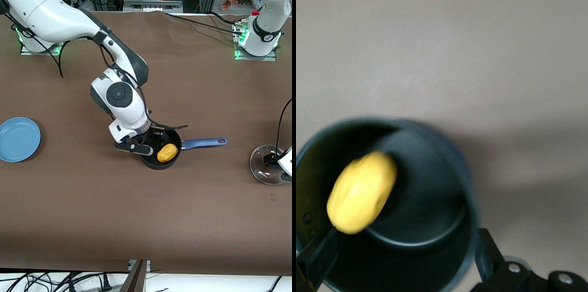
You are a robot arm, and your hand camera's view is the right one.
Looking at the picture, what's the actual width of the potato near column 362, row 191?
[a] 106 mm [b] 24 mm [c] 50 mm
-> c
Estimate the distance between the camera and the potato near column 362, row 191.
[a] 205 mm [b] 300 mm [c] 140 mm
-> a
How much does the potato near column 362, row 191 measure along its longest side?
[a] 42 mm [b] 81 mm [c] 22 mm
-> b
